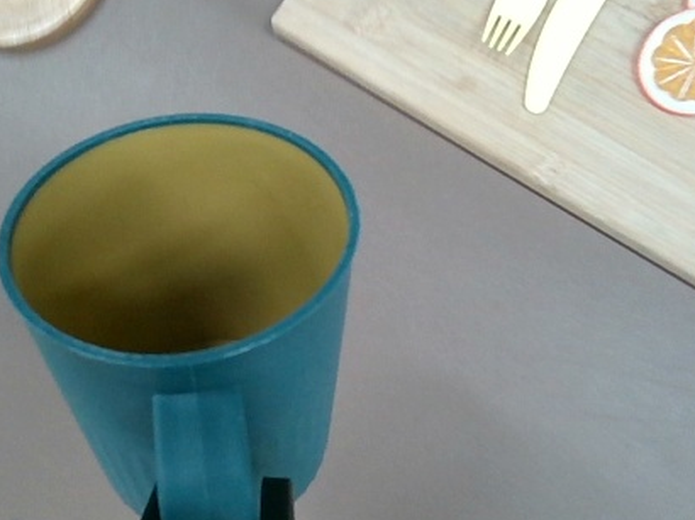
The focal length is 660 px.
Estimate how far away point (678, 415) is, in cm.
36.7
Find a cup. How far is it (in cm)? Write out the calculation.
Pixel: (177, 253)
Edge pixels: (118, 128), (310, 480)
Apparent span = √((310 - 118)² + (480 - 128)²) = 401 px
True span ≈ 11.1 cm
Depth = focal length · true span / apparent span = 660 · 11.1 / 401 = 18.3 cm
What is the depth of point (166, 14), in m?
0.426
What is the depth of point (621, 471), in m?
0.370
